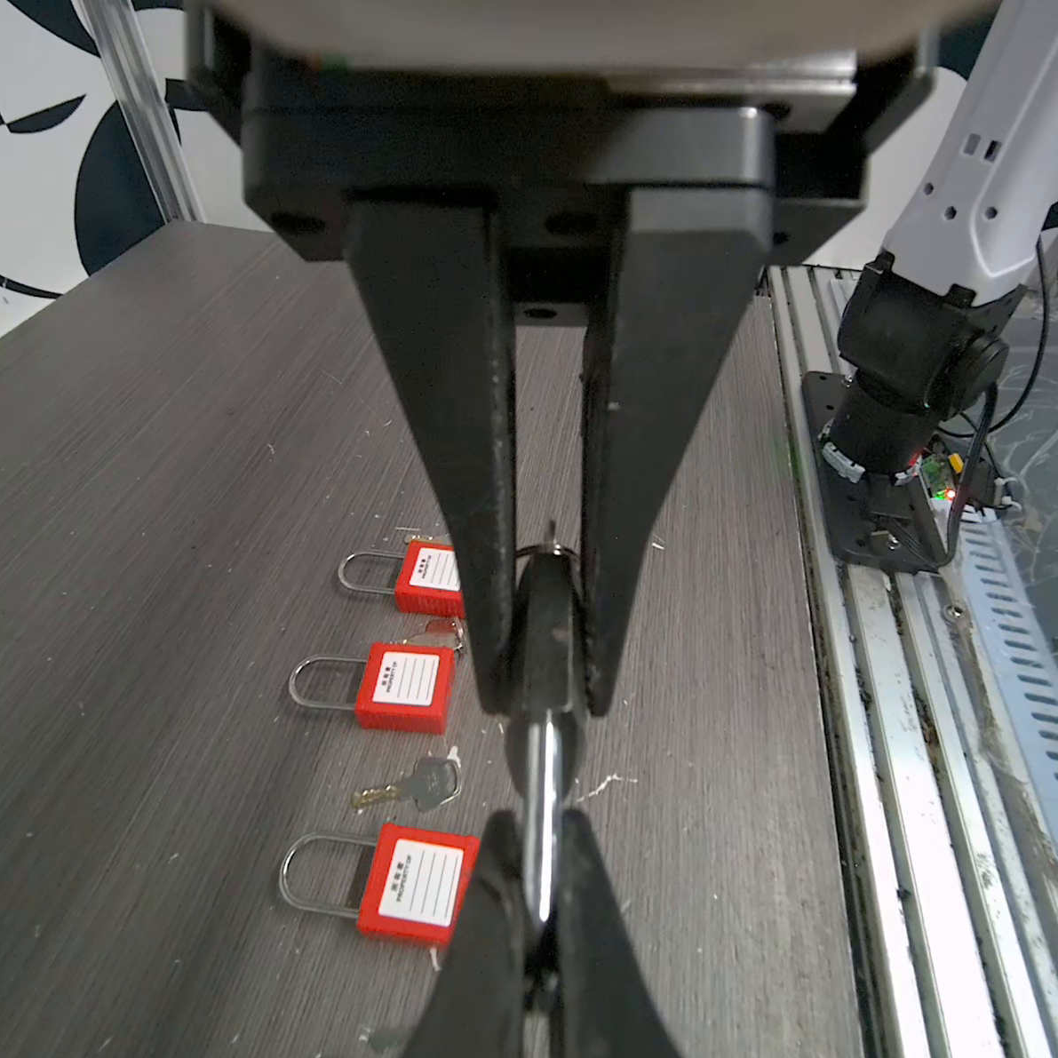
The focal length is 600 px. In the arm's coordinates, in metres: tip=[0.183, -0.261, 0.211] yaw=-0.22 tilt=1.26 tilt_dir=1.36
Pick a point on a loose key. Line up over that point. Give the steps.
Loose key: at (419, 783)
Spot straight below the gripper: (528, 853)
Gap right in the image ~ -0.055 m
Gap up in the image ~ 0.090 m
Image right, in the arm's axes = (cos(yaw), sin(yaw)) = (cos(-0.22), sin(-0.22)) = (0.976, -0.218)
Image up, in the arm's axes = (-sin(yaw), cos(yaw)) = (0.218, 0.976)
Move = gap right * image right + gap up * image up = -0.055 * (0.976, -0.218) + 0.090 * (0.218, 0.976) = (-0.034, 0.100) m
Goal = tip + move = (0.183, -0.261) + (-0.034, 0.100) = (0.149, -0.161) m
Length of the move = sqrt((-0.034)**2 + 0.100**2) = 0.106 m
Already lined up (within 0.02 m)? 0.106 >= 0.02, so no
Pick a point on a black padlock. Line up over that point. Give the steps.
Black padlock: at (548, 628)
Spot straight below the gripper: (528, 853)
Gap right in the image ~ 0.004 m
Gap up in the image ~ 0.023 m
Image right, in the arm's axes = (cos(yaw), sin(yaw)) = (cos(-0.22), sin(-0.22)) = (0.976, -0.218)
Image up, in the arm's axes = (-sin(yaw), cos(yaw)) = (0.218, 0.976)
Move = gap right * image right + gap up * image up = 0.004 * (0.976, -0.218) + 0.023 * (0.218, 0.976) = (0.009, 0.022) m
Goal = tip + move = (0.183, -0.261) + (0.009, 0.022) = (0.192, -0.239) m
Length of the move = sqrt(0.009**2 + 0.022**2) = 0.024 m
Already lined up (within 0.02 m)? 0.024 >= 0.02, so no
